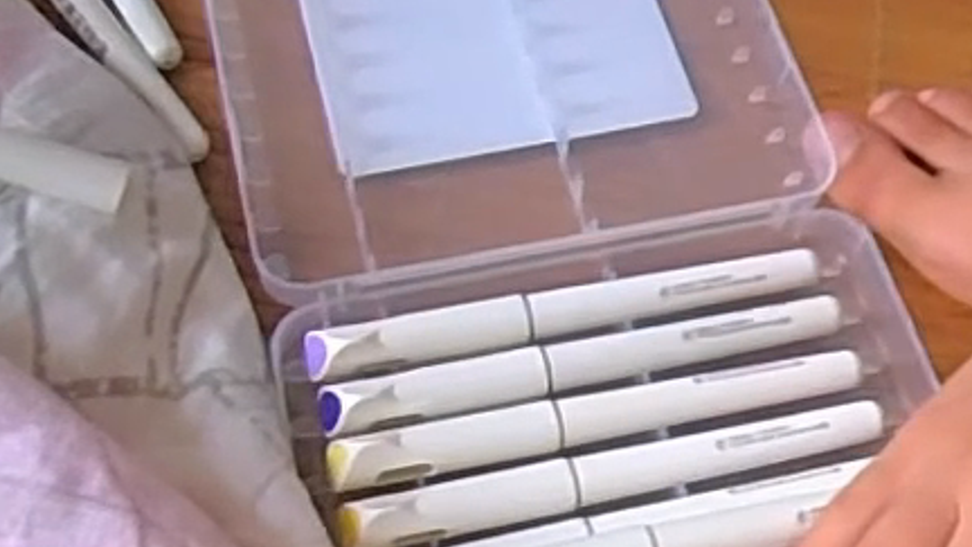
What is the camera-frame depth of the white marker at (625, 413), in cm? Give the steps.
Edges: (328, 470), (861, 369)
Real span across the view ≈ 13.1 cm
Span in pixels = √((861 - 328)² + (470 - 369)²) = 542 px
Focal length ≈ 1240 px
Depth = focal length · real span / span in pixels = 1240 · 13.1 / 542 = 30.0 cm
